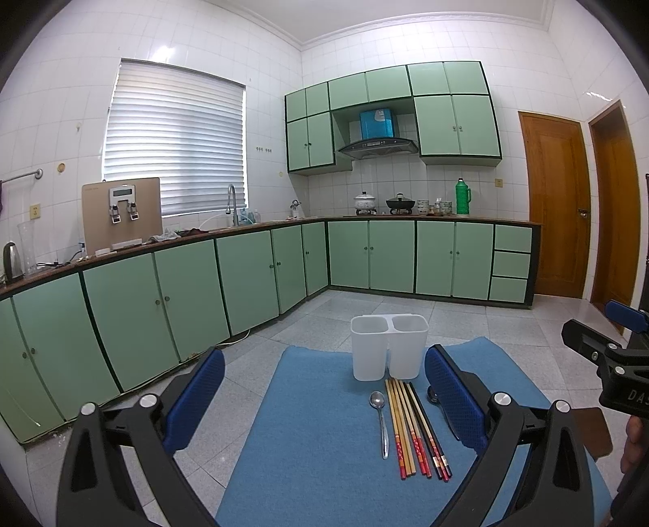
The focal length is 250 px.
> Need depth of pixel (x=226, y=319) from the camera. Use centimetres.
157.9
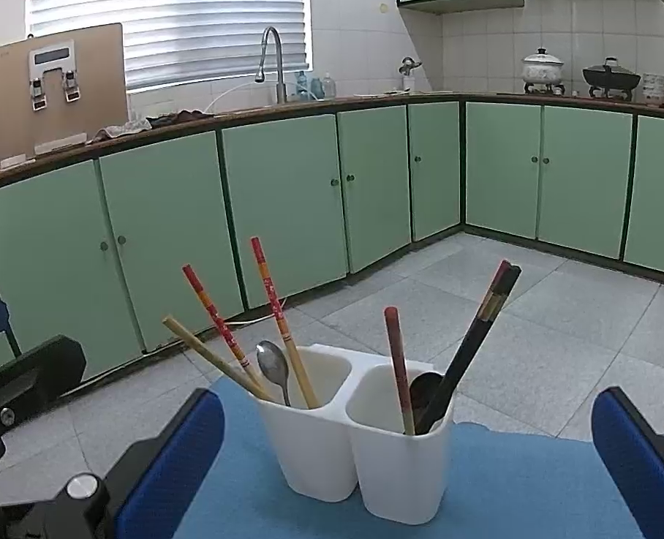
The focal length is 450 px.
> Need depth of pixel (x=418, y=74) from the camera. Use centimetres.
257.9
